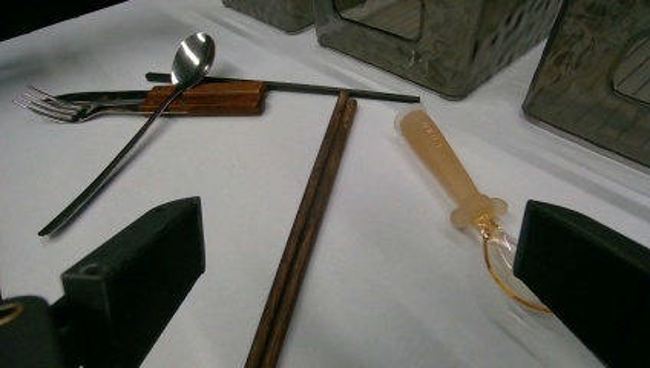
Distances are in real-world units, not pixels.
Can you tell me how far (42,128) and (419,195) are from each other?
0.298 m

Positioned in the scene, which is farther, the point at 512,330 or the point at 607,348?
the point at 512,330

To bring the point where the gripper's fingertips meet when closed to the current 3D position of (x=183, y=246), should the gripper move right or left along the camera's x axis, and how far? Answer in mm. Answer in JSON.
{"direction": "left", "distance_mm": 42}

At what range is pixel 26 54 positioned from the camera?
38.4cm

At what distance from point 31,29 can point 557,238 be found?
2.016ft

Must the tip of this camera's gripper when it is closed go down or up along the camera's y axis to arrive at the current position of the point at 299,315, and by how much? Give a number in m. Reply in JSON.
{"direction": "down", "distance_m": 0.048}

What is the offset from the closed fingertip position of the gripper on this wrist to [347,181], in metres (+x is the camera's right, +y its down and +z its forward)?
(0.004, -0.008, 0.072)

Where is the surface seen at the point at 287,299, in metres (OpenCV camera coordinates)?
(-0.016, 0.049, 0.141)

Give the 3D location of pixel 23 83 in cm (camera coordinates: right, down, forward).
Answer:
(-30.0, -10.0, 33.1)

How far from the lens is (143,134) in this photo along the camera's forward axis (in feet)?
0.766

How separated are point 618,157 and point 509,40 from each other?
0.324ft

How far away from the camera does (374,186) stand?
0.180 m

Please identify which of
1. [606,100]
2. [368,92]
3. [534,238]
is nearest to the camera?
[534,238]

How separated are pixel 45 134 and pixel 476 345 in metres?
0.325

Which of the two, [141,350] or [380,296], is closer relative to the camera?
[141,350]

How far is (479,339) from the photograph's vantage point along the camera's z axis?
4.84 inches

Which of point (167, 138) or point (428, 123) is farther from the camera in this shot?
point (167, 138)

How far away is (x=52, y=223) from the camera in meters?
0.187

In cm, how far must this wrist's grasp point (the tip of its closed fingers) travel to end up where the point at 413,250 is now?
5.5

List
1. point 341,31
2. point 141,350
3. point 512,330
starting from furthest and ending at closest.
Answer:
point 341,31 > point 512,330 > point 141,350

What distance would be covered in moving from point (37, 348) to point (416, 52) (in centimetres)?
22.9

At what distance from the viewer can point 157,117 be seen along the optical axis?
0.241m

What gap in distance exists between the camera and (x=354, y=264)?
0.151 m

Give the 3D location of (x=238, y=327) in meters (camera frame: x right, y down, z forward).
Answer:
(-0.036, 0.060, 0.138)

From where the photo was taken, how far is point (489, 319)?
12.7cm

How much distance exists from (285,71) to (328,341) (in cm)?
21.5

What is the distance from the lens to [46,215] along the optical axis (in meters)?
0.199
